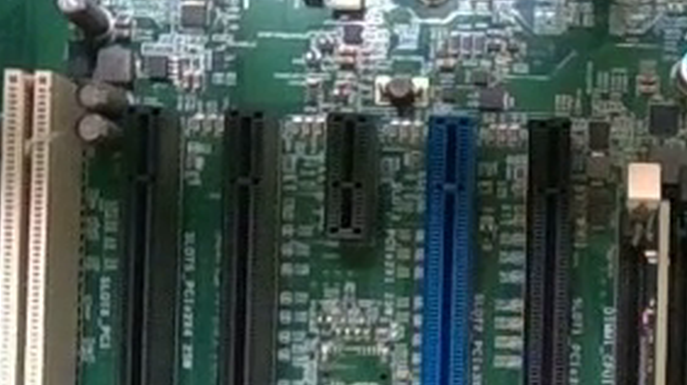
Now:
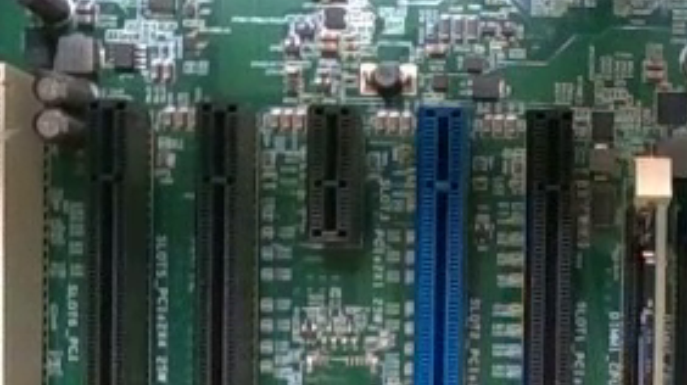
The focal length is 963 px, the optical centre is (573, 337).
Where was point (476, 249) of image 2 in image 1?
[480, 248]
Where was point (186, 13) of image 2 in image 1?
[216, 28]
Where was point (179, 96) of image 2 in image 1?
[208, 104]
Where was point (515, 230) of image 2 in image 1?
[517, 230]
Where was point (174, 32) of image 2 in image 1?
[204, 46]
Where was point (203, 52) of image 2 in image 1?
[231, 64]
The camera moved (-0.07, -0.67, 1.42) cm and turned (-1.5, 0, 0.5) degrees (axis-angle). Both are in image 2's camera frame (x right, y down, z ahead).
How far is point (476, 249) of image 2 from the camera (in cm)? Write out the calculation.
In image 1: (480, 248)
Lens distortion: small
Without the rotation = (480, 248) rotated by (1.5, 0, -0.5) degrees = (479, 223)
Shift in y = 223 - 249 = -26 px
Pixels from centre = 223 - 337 = -114 px
Depth = (focal length * move down - pixels from centre * move ahead) / shift = (963 * (-0.67) - (-114) * 1.42) / (-26) = (-645.21 - (-161.88)) / (-26) = -483.33 / (-26) = 18.6 cm
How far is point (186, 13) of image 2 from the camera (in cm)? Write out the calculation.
In image 1: (216, 28)
Lens distortion: small
Without the rotation = (216, 28) rotated by (1.5, 0, -0.5) degrees = (210, 3)
Shift in x = 210 - 186 = 24 px
Pixels from centre = 210 - 573 = -363 px
Depth = (focal length * move right - pixels from centre * move ahead) / shift = (963 * (-0.07) - (-363) * 1.42) / 24 = (-67.41 - (-515.46)) / 24 = 448.05 / 24 = 18.7 cm
